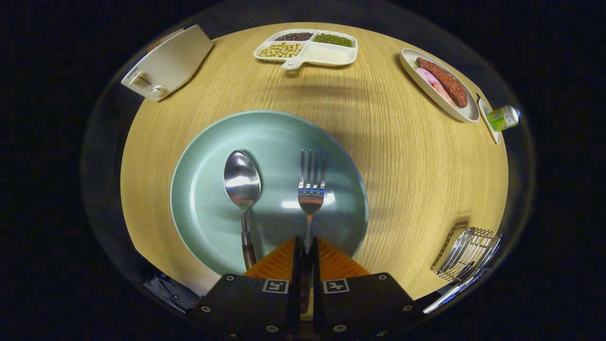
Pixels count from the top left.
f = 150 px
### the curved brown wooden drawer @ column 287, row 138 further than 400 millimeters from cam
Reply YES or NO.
I can't see the curved brown wooden drawer here.

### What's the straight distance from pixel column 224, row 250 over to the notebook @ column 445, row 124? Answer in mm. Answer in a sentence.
I'd need a view that shows the notebook, and this one doesn't.

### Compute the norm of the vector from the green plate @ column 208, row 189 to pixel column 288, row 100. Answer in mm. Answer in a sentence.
The distance separating the green plate @ column 208, row 189 and pixel column 288, row 100 is roughly 157 millimeters.

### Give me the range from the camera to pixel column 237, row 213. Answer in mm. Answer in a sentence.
Pixel column 237, row 213 is at a depth of 155 millimeters.

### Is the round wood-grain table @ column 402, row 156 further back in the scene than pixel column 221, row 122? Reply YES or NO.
YES.

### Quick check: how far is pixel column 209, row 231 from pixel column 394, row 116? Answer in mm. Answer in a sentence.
Measured in 3D, the distance from pixel column 209, row 231 to pixel column 394, row 116 is 289 millimeters.

